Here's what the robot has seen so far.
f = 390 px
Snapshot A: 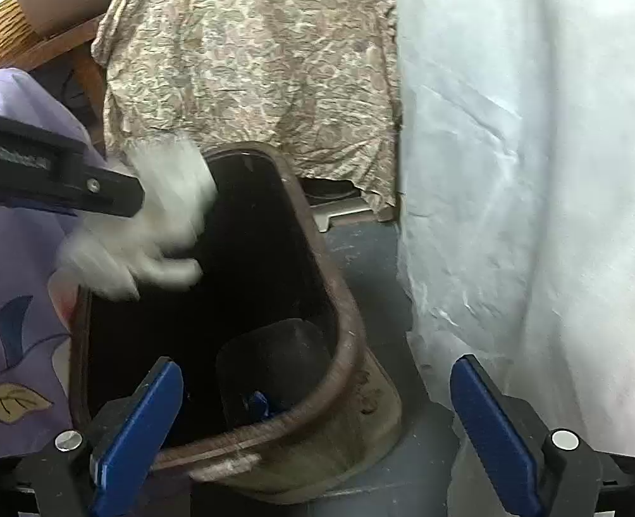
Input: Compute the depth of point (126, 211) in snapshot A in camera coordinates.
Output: 15.0 centimeters.
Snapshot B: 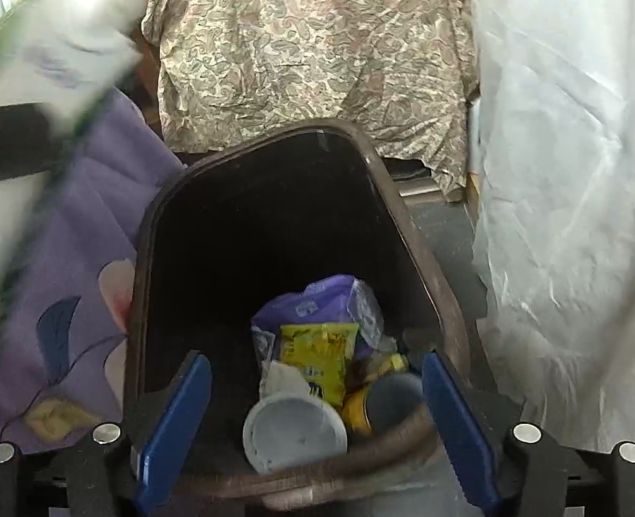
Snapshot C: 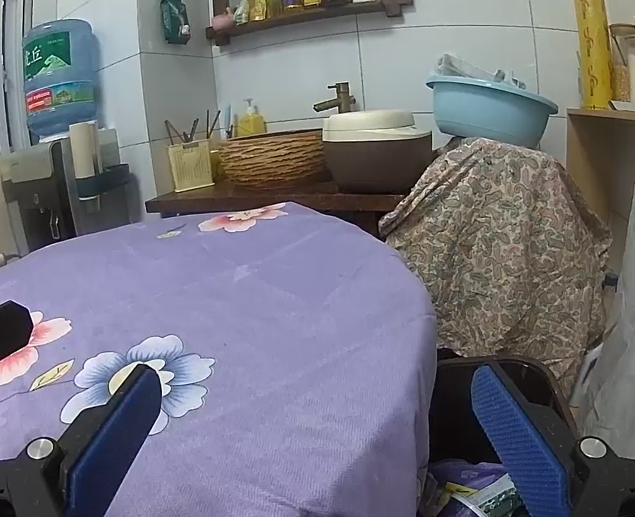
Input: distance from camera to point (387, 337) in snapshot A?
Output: 79.0 centimeters.
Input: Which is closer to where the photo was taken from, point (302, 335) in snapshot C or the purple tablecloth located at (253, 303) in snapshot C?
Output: Point (302, 335) in snapshot C.
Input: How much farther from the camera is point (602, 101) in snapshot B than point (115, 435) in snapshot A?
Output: 13.3 centimeters.
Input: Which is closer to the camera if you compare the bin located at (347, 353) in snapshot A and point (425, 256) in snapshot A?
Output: The bin located at (347, 353) in snapshot A.
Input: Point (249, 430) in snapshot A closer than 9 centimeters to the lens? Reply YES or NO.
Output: NO.
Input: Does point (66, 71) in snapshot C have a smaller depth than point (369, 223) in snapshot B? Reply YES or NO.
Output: NO.
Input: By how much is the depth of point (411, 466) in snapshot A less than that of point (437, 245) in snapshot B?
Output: 21.9 centimeters.
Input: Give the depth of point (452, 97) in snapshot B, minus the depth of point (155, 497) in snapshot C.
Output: 46.7 centimeters.
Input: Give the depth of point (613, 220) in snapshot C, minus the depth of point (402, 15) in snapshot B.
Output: 46.0 centimeters.
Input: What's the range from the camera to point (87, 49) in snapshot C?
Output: 100.0 centimeters.
